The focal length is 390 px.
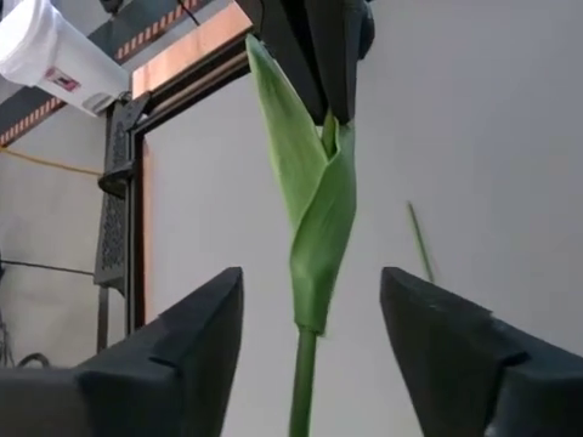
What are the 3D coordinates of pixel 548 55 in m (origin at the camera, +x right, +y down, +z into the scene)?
(0.254, -0.162, 0.395)

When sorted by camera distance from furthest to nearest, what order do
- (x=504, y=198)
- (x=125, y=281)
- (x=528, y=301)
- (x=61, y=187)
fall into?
(x=61, y=187) > (x=125, y=281) > (x=504, y=198) > (x=528, y=301)

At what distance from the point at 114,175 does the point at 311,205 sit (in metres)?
0.60

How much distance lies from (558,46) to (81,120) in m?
2.81

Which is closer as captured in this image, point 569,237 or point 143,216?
point 569,237

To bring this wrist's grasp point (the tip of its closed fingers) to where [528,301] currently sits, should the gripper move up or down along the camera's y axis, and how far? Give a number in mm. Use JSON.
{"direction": "down", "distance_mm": 50}

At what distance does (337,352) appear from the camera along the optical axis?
1.300 feet

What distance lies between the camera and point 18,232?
253.1 cm

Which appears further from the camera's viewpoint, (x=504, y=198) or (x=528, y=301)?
(x=504, y=198)

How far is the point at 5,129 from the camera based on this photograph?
314.4cm

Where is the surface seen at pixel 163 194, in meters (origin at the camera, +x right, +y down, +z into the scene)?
(-0.197, -0.036, 0.599)

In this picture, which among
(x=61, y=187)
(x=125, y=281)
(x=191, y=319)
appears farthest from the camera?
(x=61, y=187)

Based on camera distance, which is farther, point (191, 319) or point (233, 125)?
point (233, 125)

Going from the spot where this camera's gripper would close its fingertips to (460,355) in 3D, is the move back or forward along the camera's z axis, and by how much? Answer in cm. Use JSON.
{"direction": "back", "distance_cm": 3.9}

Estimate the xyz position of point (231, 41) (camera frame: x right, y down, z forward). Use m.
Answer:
(-0.096, -0.282, 0.627)

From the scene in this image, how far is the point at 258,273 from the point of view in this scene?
472 mm

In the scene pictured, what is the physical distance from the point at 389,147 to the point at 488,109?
104mm

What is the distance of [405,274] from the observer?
0.324 feet

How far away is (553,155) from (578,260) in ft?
0.32

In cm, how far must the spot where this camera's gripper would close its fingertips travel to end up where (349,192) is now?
3.3

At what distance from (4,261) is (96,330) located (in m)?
1.16

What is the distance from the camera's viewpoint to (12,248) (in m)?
2.50

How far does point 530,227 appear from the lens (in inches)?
13.89

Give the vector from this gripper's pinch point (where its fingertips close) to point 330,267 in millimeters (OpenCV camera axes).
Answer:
(4, -6, 2)

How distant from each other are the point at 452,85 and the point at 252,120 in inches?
10.33

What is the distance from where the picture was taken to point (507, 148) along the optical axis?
0.39 metres

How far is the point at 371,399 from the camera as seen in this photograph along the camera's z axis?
0.37 metres
